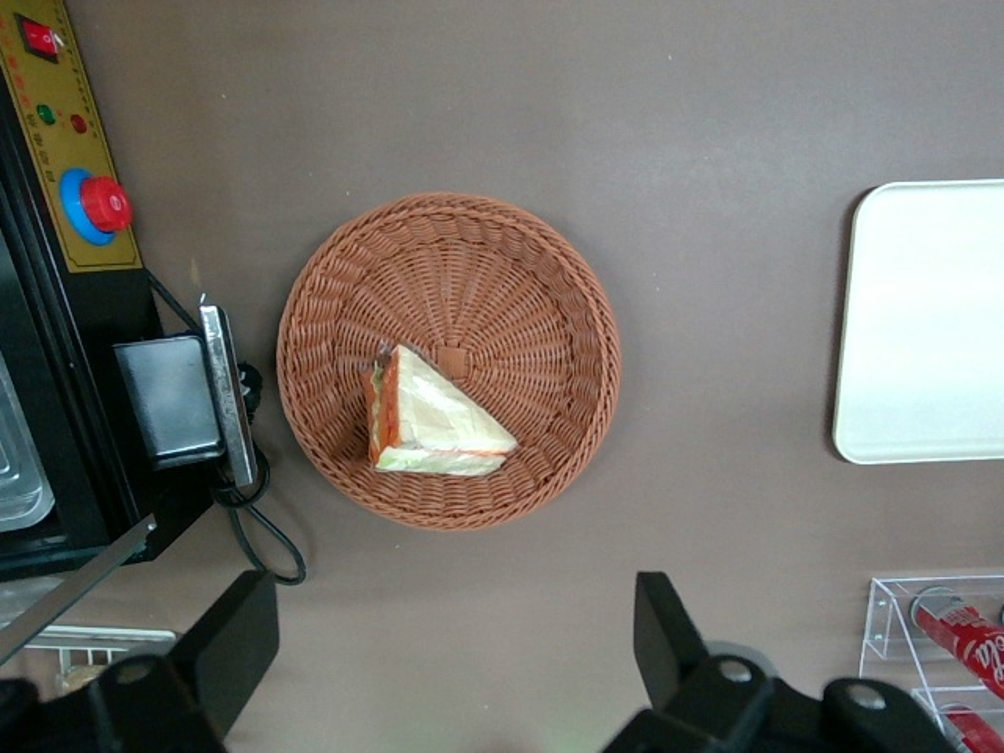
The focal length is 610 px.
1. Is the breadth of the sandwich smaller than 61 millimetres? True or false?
false
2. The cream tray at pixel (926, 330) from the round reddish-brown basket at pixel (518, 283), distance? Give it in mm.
The distance is about 391 millimetres.
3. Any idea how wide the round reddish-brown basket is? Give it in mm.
I'd estimate 291 millimetres.
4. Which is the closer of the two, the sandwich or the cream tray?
Pretty sure it's the sandwich.
